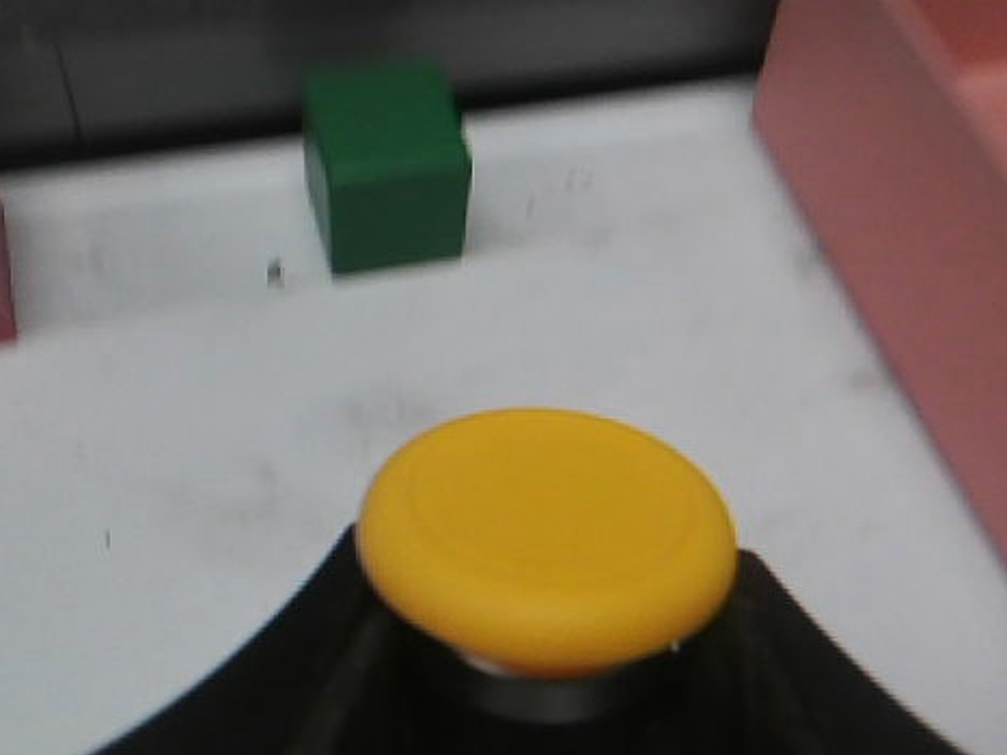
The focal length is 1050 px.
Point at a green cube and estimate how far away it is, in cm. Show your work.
Pixel: (384, 143)
Edges: (374, 66), (402, 265)
Size in pixels = sqrt((402 - 374)^2 + (265 - 66)^2) = 201 px
Physical size ≈ 6.9 cm
Depth = focal length * physical size / size in pixels = 1050 * 6.9 / 201 = 36.0 cm
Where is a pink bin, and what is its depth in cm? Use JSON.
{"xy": [1003, 93], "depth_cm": 49.4}
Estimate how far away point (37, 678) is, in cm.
29.0
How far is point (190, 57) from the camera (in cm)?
36.8
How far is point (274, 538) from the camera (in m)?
0.32
